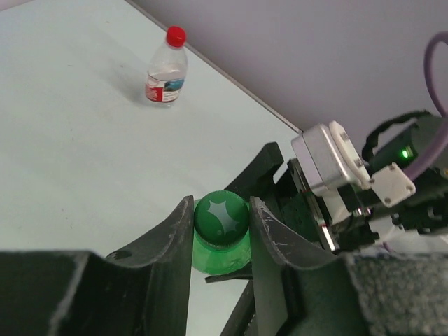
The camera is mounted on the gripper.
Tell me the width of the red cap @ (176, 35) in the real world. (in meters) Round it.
0.03 meters

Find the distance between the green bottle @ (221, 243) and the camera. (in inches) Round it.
6 inches

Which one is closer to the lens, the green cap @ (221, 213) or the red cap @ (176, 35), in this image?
the green cap

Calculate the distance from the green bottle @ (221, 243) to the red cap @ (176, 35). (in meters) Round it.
0.40 meters

